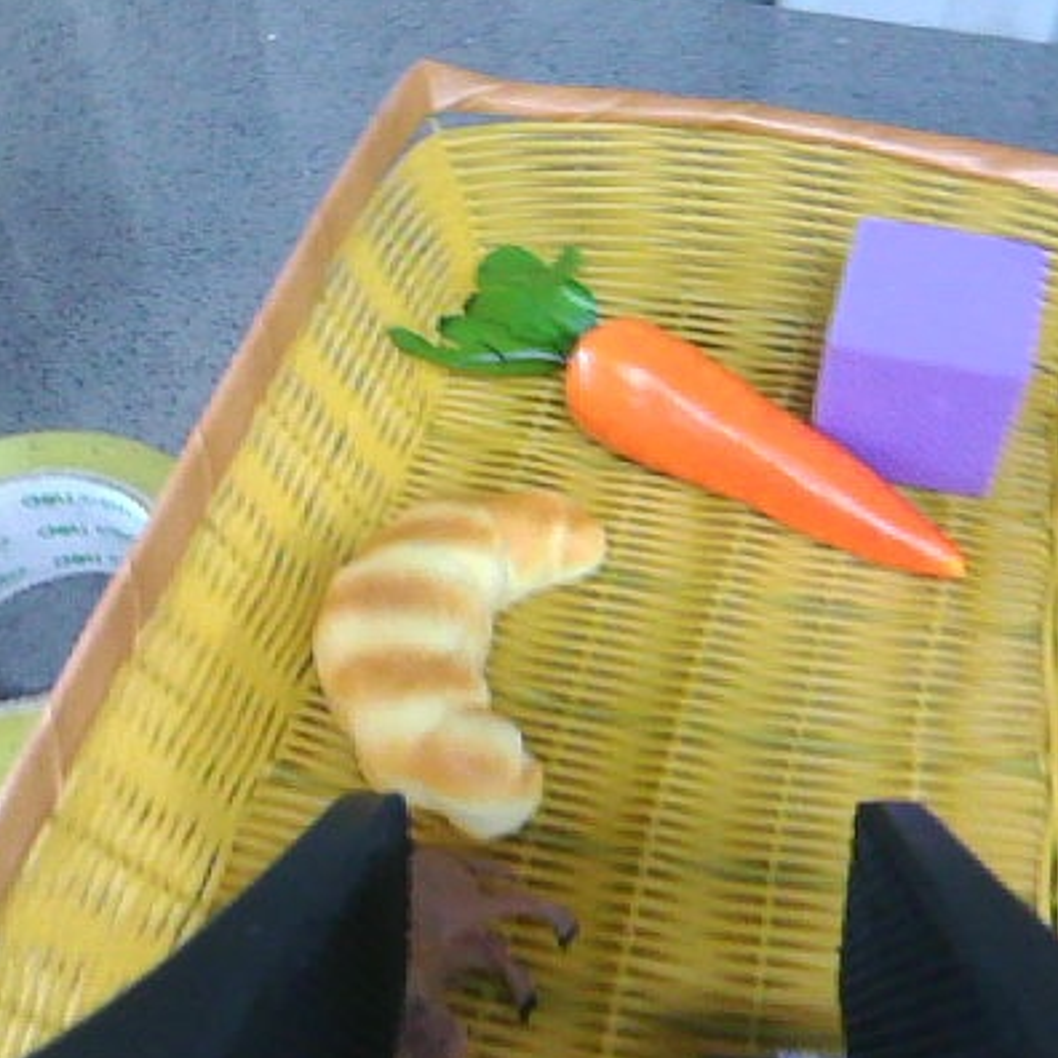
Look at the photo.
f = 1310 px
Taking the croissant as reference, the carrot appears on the right side in the photo.
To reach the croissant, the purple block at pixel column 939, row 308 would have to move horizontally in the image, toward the left.
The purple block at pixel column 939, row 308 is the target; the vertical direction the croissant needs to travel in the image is up.
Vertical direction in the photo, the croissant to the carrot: up.
